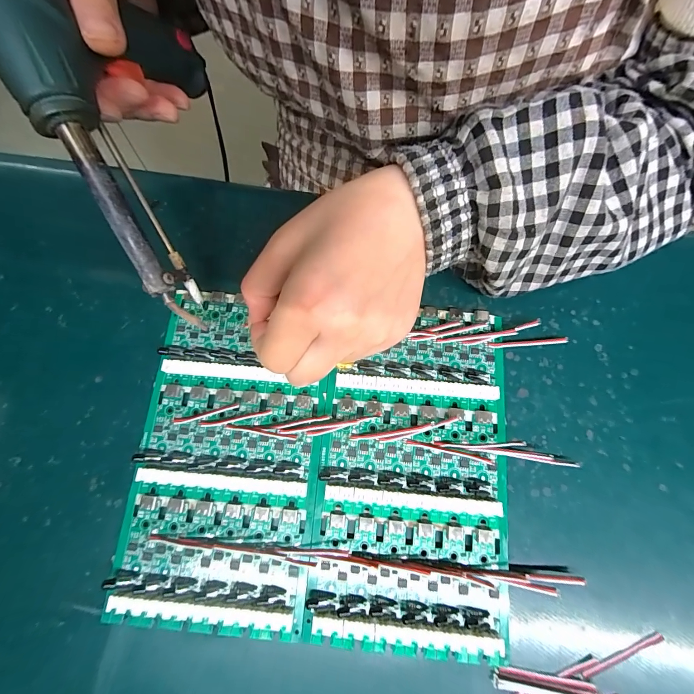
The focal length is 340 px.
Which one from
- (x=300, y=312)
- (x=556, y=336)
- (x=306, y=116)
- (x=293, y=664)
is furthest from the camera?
(x=306, y=116)

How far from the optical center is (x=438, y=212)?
168mm

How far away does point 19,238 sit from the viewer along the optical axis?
243 mm

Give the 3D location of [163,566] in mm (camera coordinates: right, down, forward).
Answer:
(-99, 119, 186)

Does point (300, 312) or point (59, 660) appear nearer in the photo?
point (300, 312)

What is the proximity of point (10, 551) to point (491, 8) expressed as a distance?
0.357m

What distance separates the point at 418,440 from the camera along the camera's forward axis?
0.201 meters

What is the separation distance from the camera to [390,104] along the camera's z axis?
0.185 meters

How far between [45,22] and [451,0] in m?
0.171

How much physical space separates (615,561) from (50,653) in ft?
0.996

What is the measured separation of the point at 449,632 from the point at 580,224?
0.219 metres

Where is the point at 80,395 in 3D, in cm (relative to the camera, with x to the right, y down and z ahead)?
(-16.7, 3.0, 21.5)

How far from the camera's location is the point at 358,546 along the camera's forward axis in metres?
0.188

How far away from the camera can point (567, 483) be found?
0.645 feet

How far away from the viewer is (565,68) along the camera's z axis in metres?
0.169

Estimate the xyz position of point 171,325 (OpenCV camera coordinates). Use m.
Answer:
(-0.115, -0.014, 0.223)

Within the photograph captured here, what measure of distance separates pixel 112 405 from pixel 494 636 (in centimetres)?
24.9

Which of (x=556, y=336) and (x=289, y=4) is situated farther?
(x=556, y=336)

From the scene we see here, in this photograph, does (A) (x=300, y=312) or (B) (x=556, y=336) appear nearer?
(A) (x=300, y=312)

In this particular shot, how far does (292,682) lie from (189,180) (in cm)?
31.0

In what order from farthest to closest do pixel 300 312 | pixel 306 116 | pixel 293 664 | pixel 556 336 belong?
1. pixel 306 116
2. pixel 556 336
3. pixel 293 664
4. pixel 300 312

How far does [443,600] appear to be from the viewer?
0.595 ft

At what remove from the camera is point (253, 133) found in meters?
0.497
